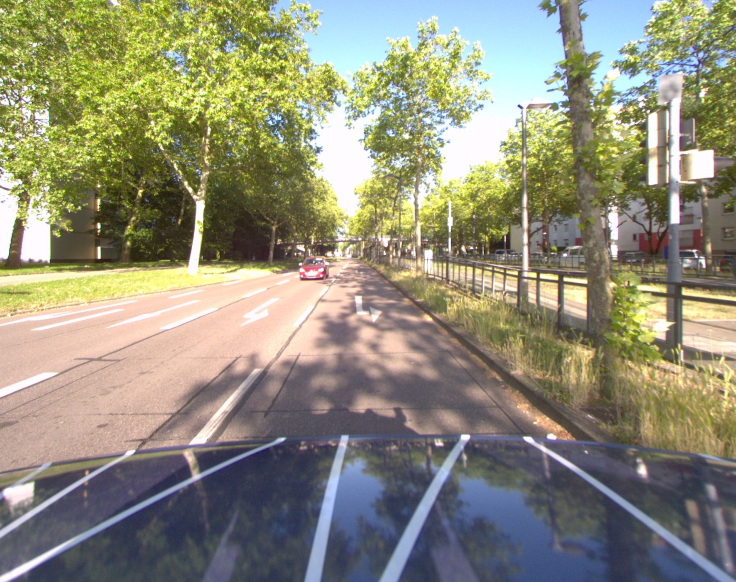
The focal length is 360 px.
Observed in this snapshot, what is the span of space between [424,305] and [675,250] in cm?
577

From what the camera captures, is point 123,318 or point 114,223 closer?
point 123,318

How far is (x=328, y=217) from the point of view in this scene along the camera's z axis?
5432cm

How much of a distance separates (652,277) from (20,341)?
22804 mm

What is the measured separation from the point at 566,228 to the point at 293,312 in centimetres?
6911

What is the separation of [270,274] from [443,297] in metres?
21.1

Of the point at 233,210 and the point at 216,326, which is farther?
the point at 233,210

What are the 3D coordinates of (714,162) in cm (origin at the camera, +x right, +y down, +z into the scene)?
(456, -172, 492)

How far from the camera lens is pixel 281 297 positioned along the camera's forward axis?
14.4 m

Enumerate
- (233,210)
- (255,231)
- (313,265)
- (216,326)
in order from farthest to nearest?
(255,231)
(233,210)
(313,265)
(216,326)

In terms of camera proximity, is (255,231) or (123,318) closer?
(123,318)

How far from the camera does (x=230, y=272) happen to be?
2725 centimetres

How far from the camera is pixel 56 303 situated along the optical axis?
1117cm

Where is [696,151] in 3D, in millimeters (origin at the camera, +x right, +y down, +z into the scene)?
(4363, -1889, 4934)

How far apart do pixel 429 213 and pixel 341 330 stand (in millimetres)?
57505

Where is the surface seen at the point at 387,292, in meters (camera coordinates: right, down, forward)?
(0.70, 0.02, 15.04)

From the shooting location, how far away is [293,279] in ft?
77.9

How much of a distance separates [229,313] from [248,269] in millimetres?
20333

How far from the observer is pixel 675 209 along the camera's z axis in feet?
16.7

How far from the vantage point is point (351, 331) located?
786cm

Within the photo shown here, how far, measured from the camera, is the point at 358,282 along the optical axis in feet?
66.1

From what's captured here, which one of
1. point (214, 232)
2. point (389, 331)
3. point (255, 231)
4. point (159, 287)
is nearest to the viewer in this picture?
point (389, 331)

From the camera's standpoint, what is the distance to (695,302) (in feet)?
12.4
